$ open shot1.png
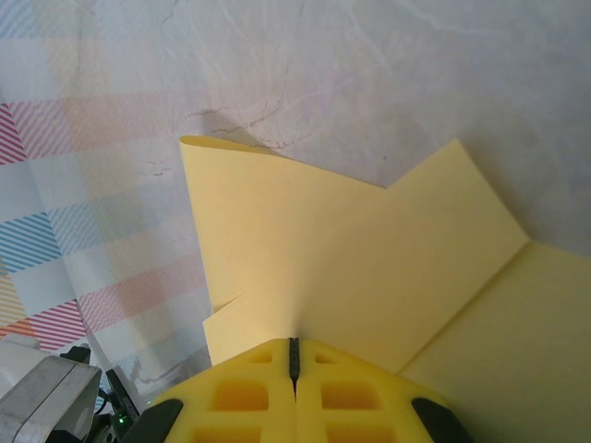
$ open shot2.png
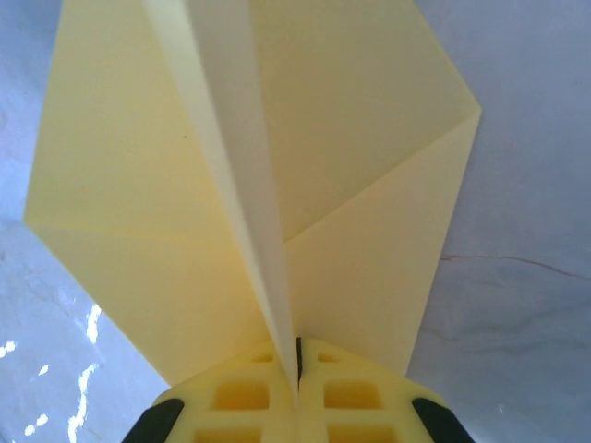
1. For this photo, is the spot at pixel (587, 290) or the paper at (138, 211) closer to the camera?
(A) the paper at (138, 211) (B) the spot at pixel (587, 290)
B
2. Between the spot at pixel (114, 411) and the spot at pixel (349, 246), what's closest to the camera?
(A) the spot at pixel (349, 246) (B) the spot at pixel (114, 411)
A
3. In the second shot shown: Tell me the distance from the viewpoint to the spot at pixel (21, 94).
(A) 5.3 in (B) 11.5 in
A
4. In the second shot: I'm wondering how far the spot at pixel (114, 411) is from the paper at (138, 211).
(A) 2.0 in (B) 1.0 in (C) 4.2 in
C
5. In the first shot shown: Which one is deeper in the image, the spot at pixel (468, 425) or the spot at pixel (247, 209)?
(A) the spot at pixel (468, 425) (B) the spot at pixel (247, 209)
B
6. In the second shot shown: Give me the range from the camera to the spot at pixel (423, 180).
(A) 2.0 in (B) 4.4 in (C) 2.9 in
C
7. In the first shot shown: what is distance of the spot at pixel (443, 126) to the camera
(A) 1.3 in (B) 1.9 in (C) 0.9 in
B
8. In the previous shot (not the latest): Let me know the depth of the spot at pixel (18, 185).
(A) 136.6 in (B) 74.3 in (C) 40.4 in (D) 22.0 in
D
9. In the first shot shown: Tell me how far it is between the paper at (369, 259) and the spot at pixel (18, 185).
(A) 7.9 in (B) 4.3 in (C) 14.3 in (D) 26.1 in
D
